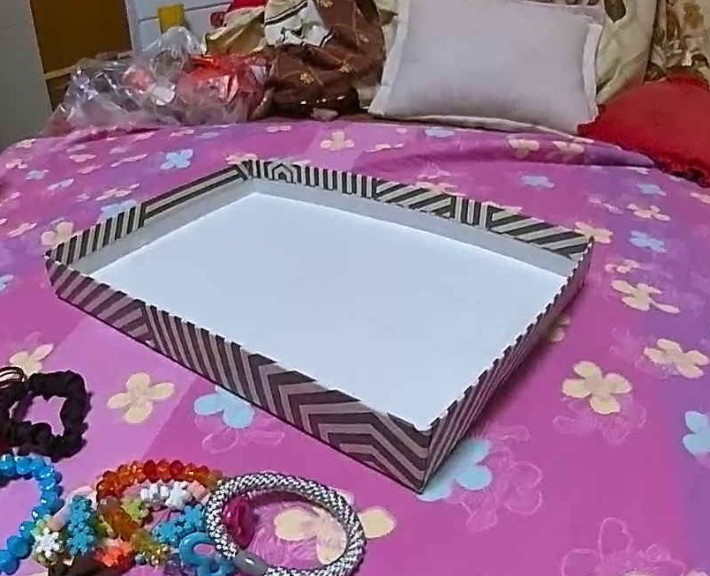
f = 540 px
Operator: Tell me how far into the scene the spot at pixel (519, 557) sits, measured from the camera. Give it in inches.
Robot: Maybe 7 inches.
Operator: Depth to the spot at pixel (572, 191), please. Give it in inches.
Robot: Estimated at 22 inches.
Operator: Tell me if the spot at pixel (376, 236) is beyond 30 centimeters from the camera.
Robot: yes
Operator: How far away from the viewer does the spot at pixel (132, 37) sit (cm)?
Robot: It's roughly 129 centimeters from the lens.
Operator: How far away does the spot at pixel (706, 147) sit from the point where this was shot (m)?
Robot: The spot at pixel (706, 147) sits about 0.66 meters away.
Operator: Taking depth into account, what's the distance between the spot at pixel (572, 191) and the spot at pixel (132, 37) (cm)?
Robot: ~124 centimeters
